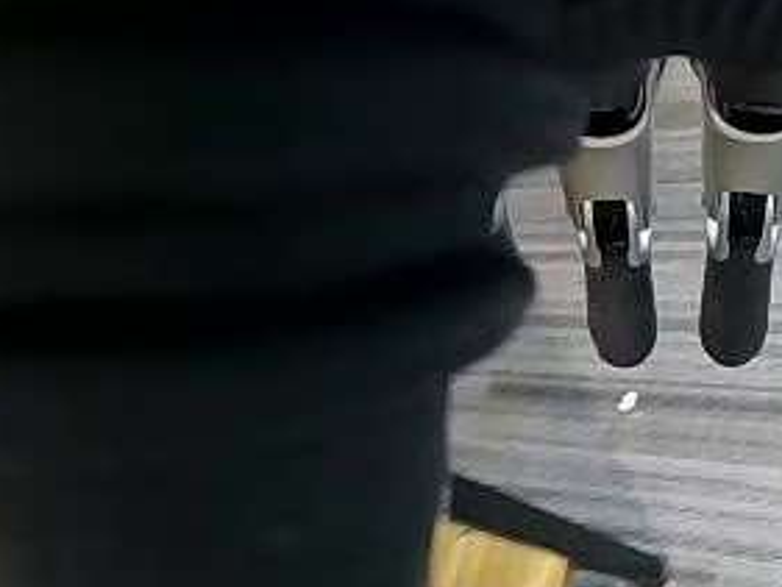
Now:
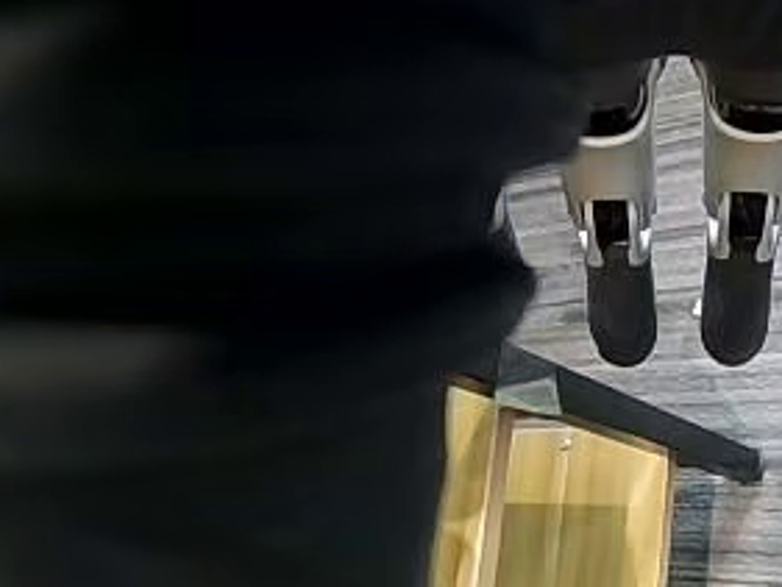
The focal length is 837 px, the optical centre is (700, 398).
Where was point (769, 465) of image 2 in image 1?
[672, 575]
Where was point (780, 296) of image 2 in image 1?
[705, 404]
